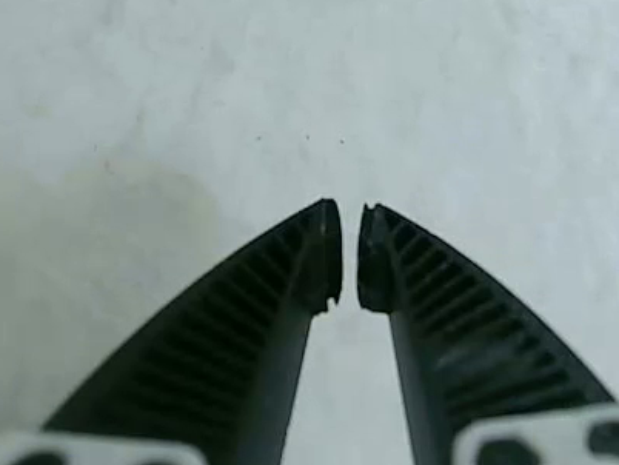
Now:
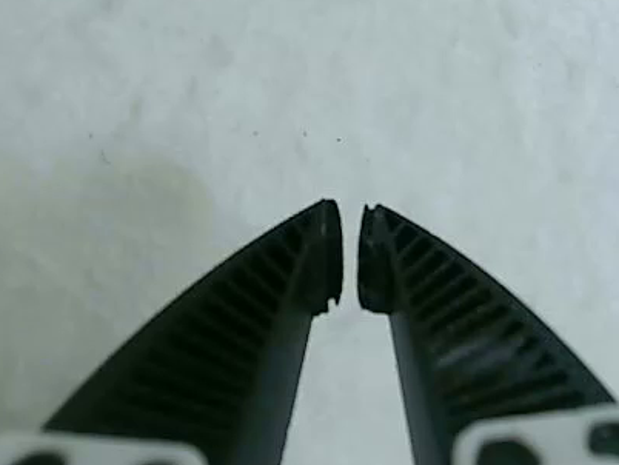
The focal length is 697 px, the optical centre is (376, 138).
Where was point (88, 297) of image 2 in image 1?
[98, 306]
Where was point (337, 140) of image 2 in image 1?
[341, 142]
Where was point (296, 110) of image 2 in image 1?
[298, 113]
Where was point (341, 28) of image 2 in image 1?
[340, 30]
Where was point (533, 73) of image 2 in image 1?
[535, 67]
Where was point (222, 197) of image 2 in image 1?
[227, 203]
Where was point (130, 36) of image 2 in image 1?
[131, 46]
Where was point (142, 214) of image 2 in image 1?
[149, 222]
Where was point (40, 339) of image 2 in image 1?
[52, 349]
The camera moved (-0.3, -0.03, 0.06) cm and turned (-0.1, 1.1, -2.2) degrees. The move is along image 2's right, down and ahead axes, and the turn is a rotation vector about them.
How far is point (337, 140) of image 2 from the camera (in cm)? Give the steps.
Same point in image 1: (341, 142)
Lens distortion: small
Without the rotation = (341, 142) rotated by (0.1, -1.1, 2.2) degrees = (327, 139)
Parallax in x = 327 - 337 = -10 px
Pixels from centre = 327 - 376 = -49 px
Depth = (focal length × move right - pixels from centre × move ahead) / parallax = (697 × (-0.3) - (-49) × 0.06) / (-10) = (-209.1 - (-2.94)) / (-10) = -206.16 / (-10) = 20.6 cm
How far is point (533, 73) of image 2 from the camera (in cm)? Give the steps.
Same point in image 1: (535, 67)
Lens distortion: small
Without the rotation = (535, 67) rotated by (0.1, -1.1, 2.2) degrees = (524, 72)
Parallax in x = 524 - 533 = -9 px, too small to triangulate
Depth by eye ≈ 24.6 cm
